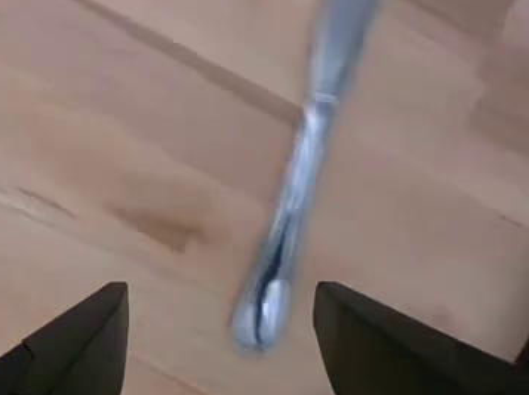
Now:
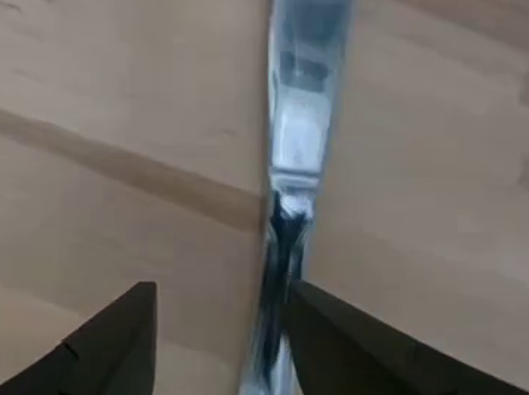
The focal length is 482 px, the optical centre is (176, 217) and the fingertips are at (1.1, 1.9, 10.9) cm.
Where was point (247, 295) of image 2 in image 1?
[278, 162]
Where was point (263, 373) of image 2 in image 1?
[283, 228]
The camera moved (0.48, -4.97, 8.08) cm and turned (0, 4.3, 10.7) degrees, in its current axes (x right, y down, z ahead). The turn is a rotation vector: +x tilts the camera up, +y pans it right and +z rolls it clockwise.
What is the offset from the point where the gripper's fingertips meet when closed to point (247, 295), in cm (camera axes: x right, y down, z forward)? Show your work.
In image 1: (278, 162)
Lens distortion: small
Without the rotation = (278, 162) rotated by (0, -4.3, -10.7) degrees = (229, 148)
Shift in y = 148 - 295 = -147 px
Pixels from centre = 148 - 217 = -69 px
Depth = (focal length * move down - pixels from centre * move ahead) / shift = (482 * (-4.97) - (-69) * 8.08) / (-147) = (-2395.54 - (-557.52)) / (-147) = -1838.02 / (-147) = 12.5 cm
Right of the camera = (x - centre x) * depth / focal length = (247 - 176) * 12.5 / 482 = 1.8 cm
Down from the camera = (y - centre y) * depth / focal length = (295 - 217) * 12.5 / 482 = 2.0 cm
Offset = (right, down, depth) - fingertips = (1.8, 2.0, 12.5) - (1.1, 1.9, 10.9) = (0.7, 0.1, 1.6) cm
Is that point where the fingertips would close? maybe
